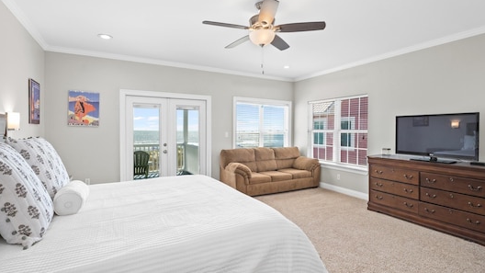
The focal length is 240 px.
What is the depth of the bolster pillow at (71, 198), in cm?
161.5
